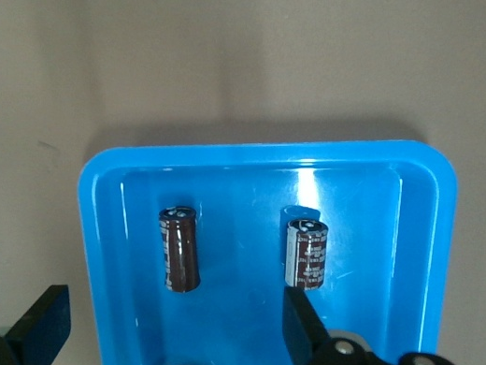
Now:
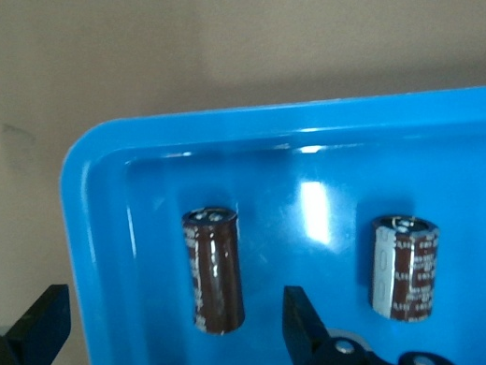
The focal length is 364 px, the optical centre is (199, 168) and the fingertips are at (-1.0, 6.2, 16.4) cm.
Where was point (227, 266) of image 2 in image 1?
[188, 247]
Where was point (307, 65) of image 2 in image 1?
[249, 114]
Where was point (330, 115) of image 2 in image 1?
[260, 153]
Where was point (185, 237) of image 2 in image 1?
[160, 226]
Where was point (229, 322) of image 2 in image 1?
[188, 284]
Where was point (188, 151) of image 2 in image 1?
[165, 169]
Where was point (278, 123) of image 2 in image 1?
[226, 156]
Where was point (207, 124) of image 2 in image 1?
[178, 154]
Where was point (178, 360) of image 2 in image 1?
[154, 310]
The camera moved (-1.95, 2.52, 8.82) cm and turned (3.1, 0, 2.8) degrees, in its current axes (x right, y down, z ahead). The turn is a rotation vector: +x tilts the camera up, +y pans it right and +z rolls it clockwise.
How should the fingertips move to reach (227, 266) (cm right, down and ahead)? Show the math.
In image 1: (188, 247)
Lens distortion: small
Without the rotation = (188, 247) rotated by (-3.1, 0, -2.8) degrees = (192, 268)
Disparity in x = 192 - 227 = -35 px
Pixels from centre = 192 - 199 = -7 px
Depth = (focal length * move right - pixels from centre * move ahead) / disparity = (364 * (-1.95) - (-7) * 8.82) / (-35) = (-709.8 - (-61.74)) / (-35) = -648.06 / (-35) = 18.5 cm
Right of the camera = (x - centre x) * depth / focal length = (227 - 199) * 18.5 / 364 = 1.4 cm
Down from the camera = (y - centre y) * depth / focal length = (266 - 168) * 18.5 / 364 = 5.0 cm
Offset = (right, down, depth) - fingertips = (1.4, 5.0, 18.5) - (-1.0, 6.2, 16.4) = (2.4, -1.2, 2.1) cm
If I closed now, would that point be between the fingertips? no
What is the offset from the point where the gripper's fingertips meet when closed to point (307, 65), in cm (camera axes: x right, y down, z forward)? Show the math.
In image 1: (249, 114)
Lens distortion: small
Without the rotation = (249, 114) rotated by (-3.1, 0, -2.8) degrees = (246, 132)
Disparity in y = 132 - 65 = 67 px
Pixels from centre = 132 - 168 = -36 px
Depth = (focal length * move down - pixels from centre * move ahead) / disparity = (364 * 2.52 - (-36) * 8.82) / 67 = (917.28 - (-317.52)) / 67 = 1234.8 / 67 = 18.4 cm
Right of the camera = (x - centre x) * depth / focal length = (307 - 199) * 18.4 / 364 = 5.5 cm
Down from the camera = (y - centre y) * depth / focal length = (65 - 168) * 18.4 / 364 = -5.2 cm
Offset = (right, down, depth) - fingertips = (5.5, -5.2, 18.4) - (-1.0, 6.2, 16.4) = (6.5, -11.4, 2.0) cm
If I closed now, would that point be between the fingertips? no
